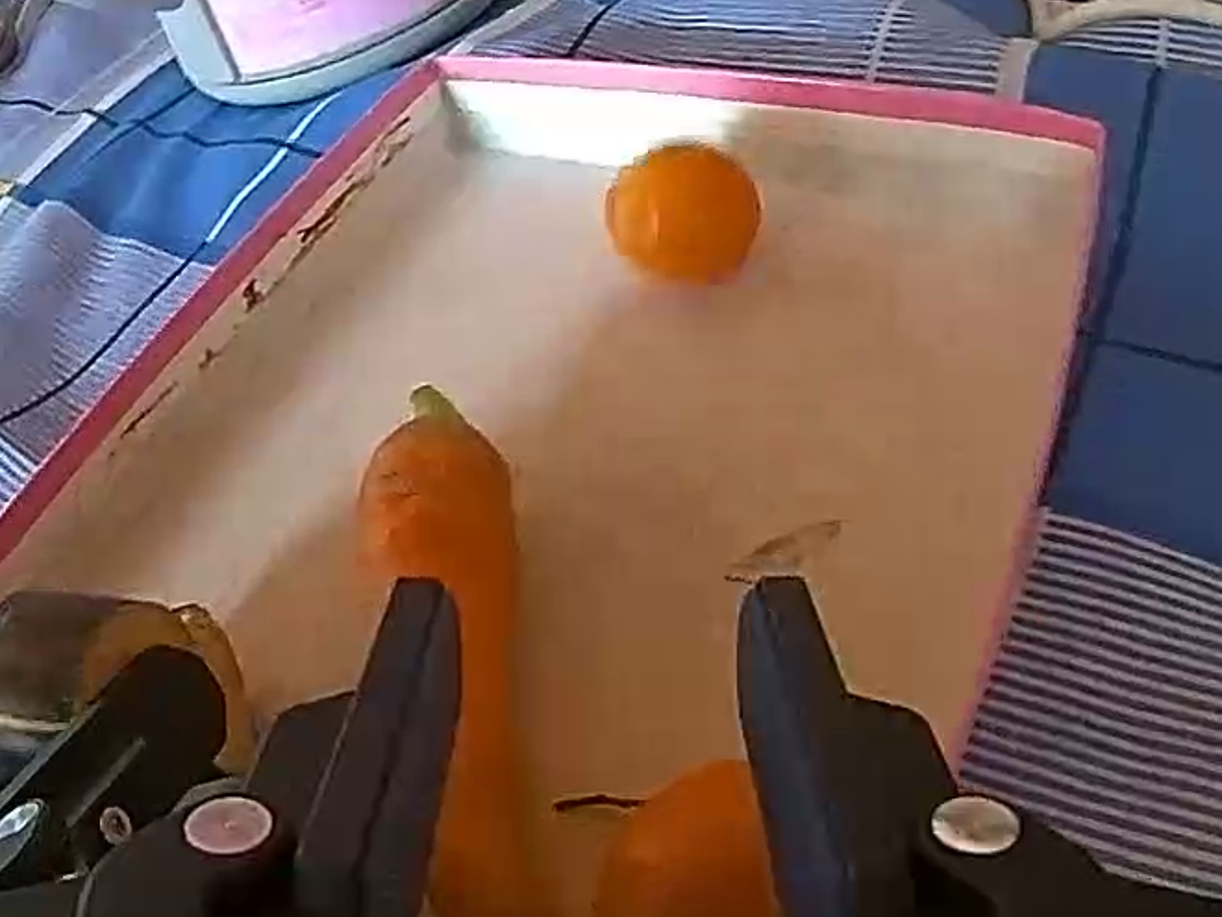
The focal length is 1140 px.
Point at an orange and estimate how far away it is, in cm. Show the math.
Pixel: (685, 210)
Edges: (604, 212), (760, 212)
Size in the image = 760 − 604 = 156 px
True size ≈ 3.6 cm
Distance = focal length × true size ÷ size in the image = 1140 × 3.6 ÷ 156 = 26.3 cm
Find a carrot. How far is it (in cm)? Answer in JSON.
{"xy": [437, 495], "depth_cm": 19.6}
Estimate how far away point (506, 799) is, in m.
0.167
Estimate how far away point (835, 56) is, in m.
0.305
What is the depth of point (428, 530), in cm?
19.2
